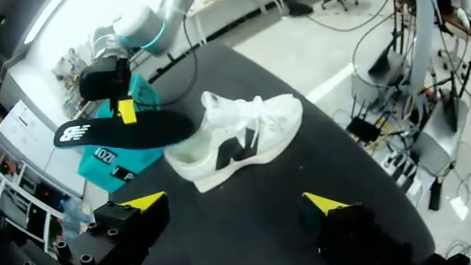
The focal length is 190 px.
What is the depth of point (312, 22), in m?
2.184
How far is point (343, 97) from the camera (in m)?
1.267
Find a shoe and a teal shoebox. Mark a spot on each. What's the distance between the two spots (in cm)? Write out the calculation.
Shoe: at (241, 133), depth ≈ 33.7 cm
Teal shoebox: at (109, 167), depth ≈ 46.8 cm
Offset in the image plane ≈ 41.3 cm
Depth offset = 46.8 − 33.7 = 13.1 cm
Total distance = √(offset in the image plane² + depth offset²) = √(41.3² + 13.1²) = 43.3 cm
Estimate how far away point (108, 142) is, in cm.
23.5
